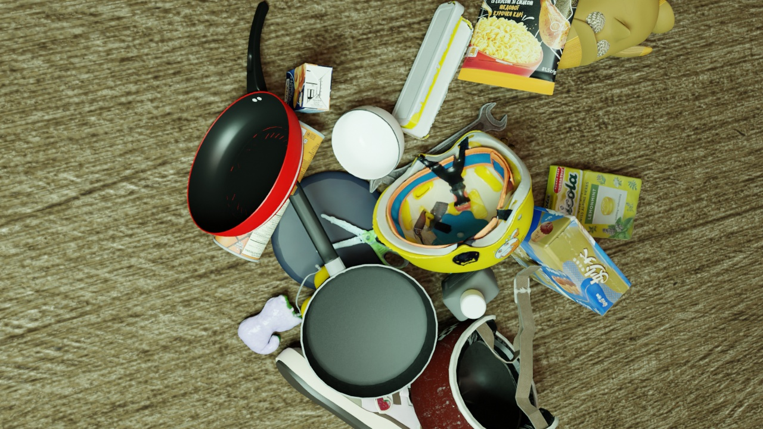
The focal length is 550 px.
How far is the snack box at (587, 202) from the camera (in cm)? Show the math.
Opposite edges: (545, 195), (636, 210)
Physical span parallel to the image plane ≈ 16.6 cm
Apparent span = √((636 − 545)² + (210 − 195)²) = 92 px
Depth = focal length × physical span / apparent span = 550 × 16.6 / 92 = 99.2 cm
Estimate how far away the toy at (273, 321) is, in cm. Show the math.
Opposite edges: (246, 345), (293, 307)
Physical span parallel to the image plane ≈ 9.7 cm
Apparent span = √((293 − 246)² + (345 − 307)²) = 60 px
Depth = focal length × physical span / apparent span = 550 × 9.7 / 60 = 88.9 cm
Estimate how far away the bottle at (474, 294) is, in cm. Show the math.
Opposite edges: (442, 299), (499, 289)
Physical span parallel to the image plane ≈ 9.1 cm
Apparent span = √((499 − 442)² + (299 − 289)²) = 58 px
Depth = focal length × physical span / apparent span = 550 × 9.1 / 58 = 86.3 cm
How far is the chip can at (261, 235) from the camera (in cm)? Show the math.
Opposite edges: (320, 132), (231, 254)
Physical span parallel to the image plane ≈ 22.7 cm
Apparent span = √((320 − 231)² + (254 − 132)²) = 151 px
Depth = focal length × physical span / apparent span = 550 × 22.7 / 151 = 82.7 cm
